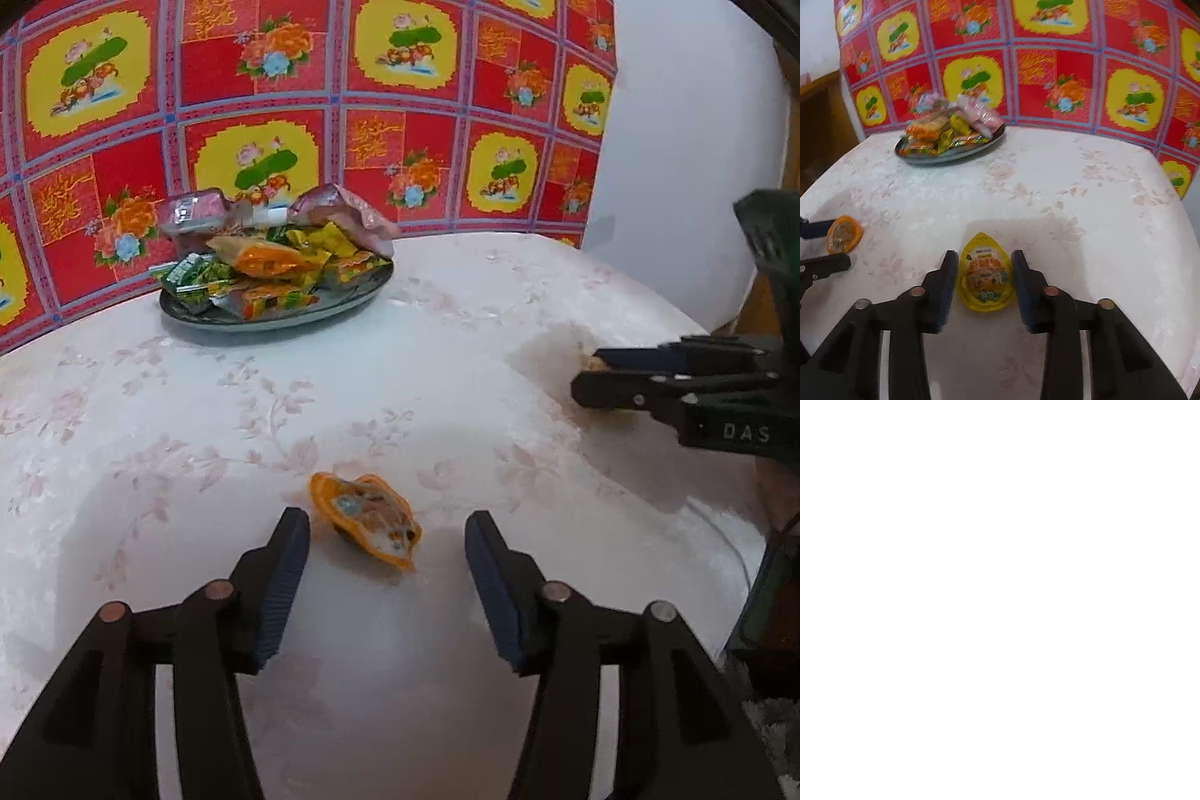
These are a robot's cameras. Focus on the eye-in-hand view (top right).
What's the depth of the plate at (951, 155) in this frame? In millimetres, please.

~216mm

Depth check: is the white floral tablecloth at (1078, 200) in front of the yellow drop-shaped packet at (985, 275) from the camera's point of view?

Nope

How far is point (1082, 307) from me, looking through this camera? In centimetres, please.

~7cm

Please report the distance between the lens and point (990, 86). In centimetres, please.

~29cm

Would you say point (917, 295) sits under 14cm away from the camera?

Yep

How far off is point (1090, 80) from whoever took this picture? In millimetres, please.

~236mm

